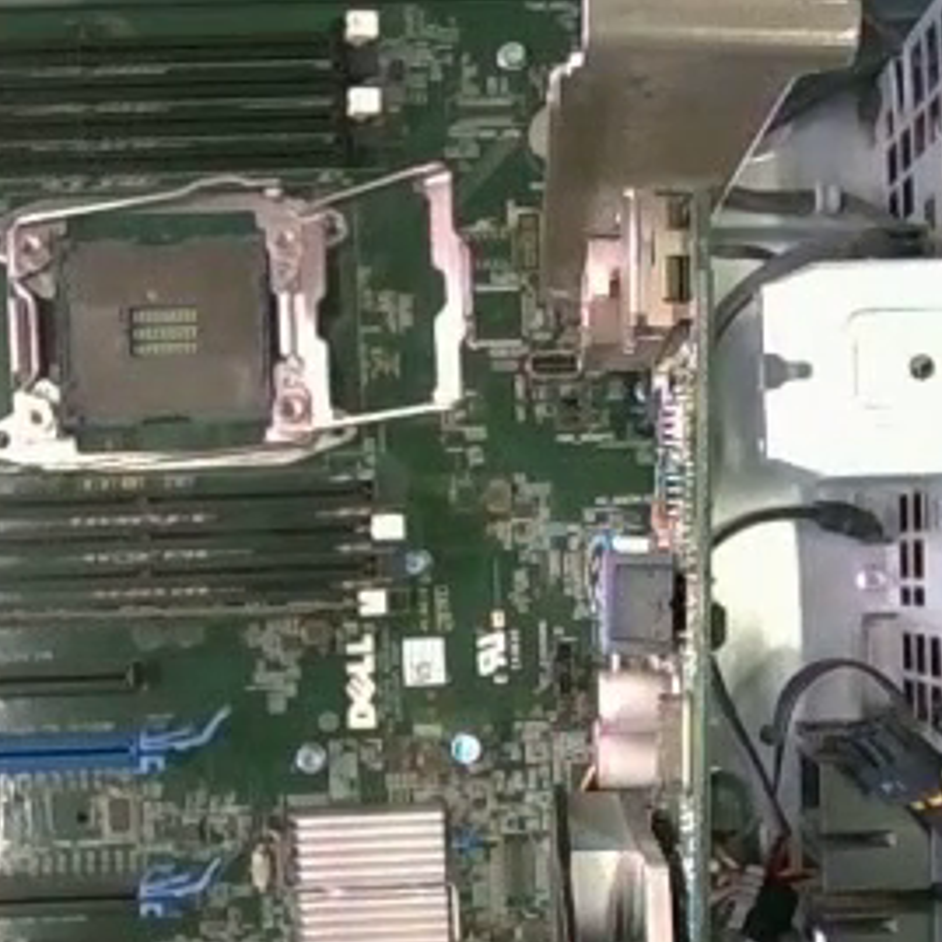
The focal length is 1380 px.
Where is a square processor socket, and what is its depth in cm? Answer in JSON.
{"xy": [166, 323], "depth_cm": 38.3}
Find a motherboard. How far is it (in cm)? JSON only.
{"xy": [152, 562], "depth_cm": 38.4}
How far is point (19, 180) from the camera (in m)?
0.381
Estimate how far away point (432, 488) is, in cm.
38.9
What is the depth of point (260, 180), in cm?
38.1
